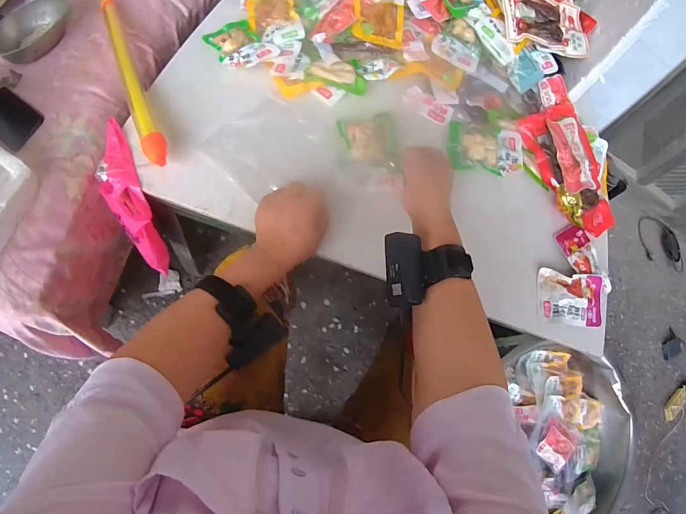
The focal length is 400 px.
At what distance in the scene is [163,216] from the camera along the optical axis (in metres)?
0.582

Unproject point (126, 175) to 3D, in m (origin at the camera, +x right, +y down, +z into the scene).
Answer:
(-0.274, -0.104, 0.441)

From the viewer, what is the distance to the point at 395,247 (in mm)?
381

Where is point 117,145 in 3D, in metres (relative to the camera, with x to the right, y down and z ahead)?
(-0.296, -0.148, 0.445)

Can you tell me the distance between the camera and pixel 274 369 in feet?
1.575

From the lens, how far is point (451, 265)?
38.3 cm

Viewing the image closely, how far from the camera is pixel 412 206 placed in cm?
43.8

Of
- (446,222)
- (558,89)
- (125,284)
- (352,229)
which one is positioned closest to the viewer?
(446,222)

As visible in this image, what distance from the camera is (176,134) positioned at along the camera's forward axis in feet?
1.561

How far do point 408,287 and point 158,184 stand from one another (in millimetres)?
325

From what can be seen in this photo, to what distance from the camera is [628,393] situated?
2.803 ft

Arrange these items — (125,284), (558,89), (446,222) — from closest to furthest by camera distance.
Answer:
(446,222) < (558,89) < (125,284)

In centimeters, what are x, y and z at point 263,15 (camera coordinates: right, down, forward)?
(-12.3, -38.9, 53.8)

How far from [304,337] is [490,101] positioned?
24.49 inches

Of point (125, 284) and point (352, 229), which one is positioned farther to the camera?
point (125, 284)

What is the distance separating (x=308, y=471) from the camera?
0.281 metres

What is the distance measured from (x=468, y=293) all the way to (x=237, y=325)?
22.9 centimetres

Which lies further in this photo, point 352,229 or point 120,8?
point 120,8

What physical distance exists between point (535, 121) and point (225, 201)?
0.507 metres

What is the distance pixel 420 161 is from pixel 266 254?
215mm

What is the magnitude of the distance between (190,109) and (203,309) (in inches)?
12.05

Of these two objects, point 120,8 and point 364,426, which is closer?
point 364,426

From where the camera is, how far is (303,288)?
93.1cm
